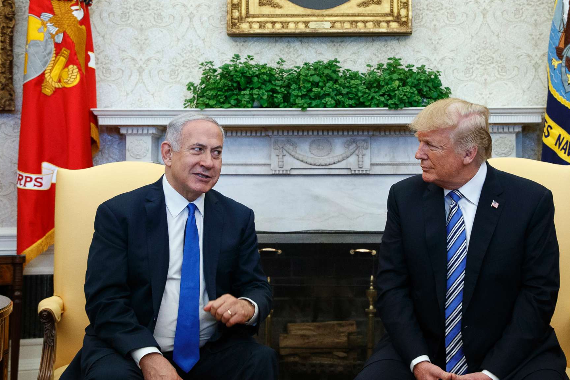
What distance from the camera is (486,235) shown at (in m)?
2.29

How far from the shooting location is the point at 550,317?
227 cm

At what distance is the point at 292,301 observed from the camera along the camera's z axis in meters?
4.04

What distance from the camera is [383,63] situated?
4275 mm

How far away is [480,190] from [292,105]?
1909 mm

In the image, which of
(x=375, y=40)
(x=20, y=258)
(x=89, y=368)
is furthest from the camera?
(x=375, y=40)

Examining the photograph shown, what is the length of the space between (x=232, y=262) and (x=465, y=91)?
2.51m

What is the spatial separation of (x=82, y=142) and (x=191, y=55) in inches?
38.6

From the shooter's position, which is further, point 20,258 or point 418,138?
point 20,258

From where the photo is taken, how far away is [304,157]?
426cm

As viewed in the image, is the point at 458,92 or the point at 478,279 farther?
the point at 458,92

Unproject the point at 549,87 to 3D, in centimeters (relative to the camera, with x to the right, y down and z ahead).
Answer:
(163, -63, 384)

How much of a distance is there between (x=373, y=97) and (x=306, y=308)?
140 centimetres

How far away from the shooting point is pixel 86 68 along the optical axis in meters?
4.31

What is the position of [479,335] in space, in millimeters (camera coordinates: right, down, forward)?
(691, 517, 2266)

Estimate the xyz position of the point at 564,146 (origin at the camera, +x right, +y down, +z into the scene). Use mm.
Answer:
(1683, -261, 3748)

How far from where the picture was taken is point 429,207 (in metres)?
2.41

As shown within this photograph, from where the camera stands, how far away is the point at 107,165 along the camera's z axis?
295cm

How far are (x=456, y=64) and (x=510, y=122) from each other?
0.62 m

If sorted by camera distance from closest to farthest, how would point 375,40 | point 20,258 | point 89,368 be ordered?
point 89,368 < point 20,258 < point 375,40

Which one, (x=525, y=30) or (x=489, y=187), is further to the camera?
(x=525, y=30)

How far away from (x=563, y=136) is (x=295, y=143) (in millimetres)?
1689

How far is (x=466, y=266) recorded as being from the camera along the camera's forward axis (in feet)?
7.48
